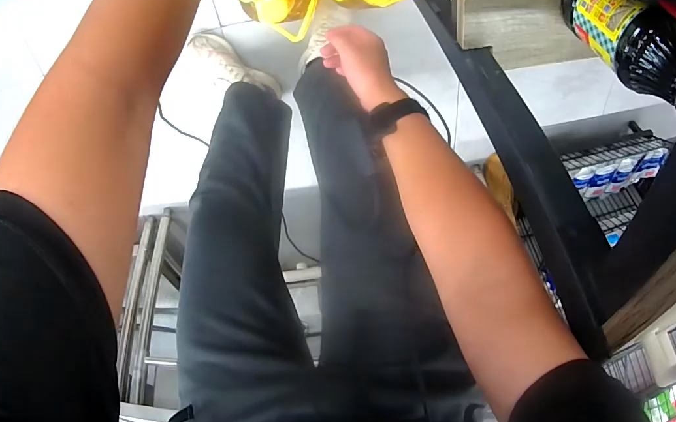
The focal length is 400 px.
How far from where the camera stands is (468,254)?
33.0cm

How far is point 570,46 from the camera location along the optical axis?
0.45 meters

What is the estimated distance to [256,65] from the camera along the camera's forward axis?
100.4cm

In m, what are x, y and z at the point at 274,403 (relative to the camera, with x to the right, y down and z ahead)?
(-0.071, 0.227, 0.422)

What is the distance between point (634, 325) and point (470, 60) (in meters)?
0.35

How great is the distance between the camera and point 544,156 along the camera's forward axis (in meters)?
0.32

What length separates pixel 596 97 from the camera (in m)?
1.18

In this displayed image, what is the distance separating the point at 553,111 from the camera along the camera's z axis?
1151 mm

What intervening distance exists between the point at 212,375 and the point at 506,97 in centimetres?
46.4

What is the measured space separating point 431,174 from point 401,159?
4.0 cm

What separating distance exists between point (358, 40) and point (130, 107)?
32.9cm

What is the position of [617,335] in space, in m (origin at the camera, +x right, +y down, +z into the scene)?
(0.178, 0.093, 0.207)

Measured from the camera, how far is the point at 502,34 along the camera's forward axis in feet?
1.40

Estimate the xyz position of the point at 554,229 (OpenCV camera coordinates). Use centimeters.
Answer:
(17.1, 2.2, 28.7)

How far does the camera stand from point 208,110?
3.197ft

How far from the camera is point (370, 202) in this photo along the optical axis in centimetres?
46.6
